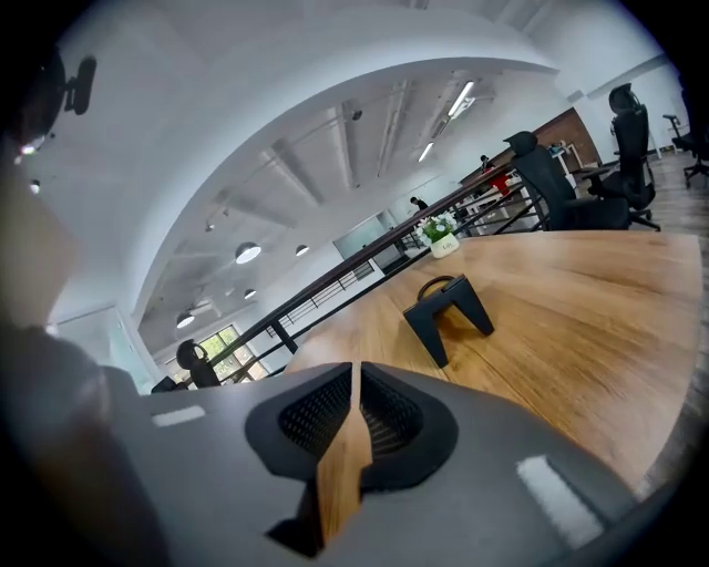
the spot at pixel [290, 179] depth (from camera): 368 centimetres
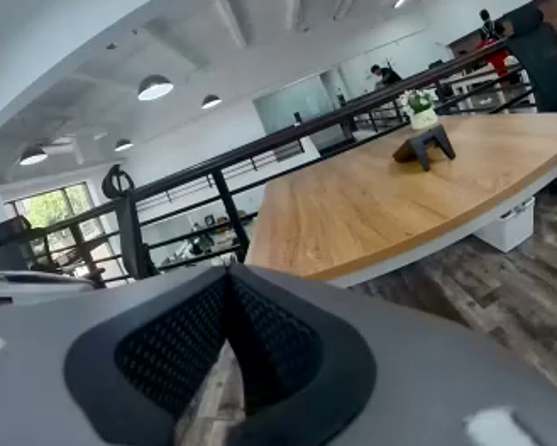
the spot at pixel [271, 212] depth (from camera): 92 centimetres
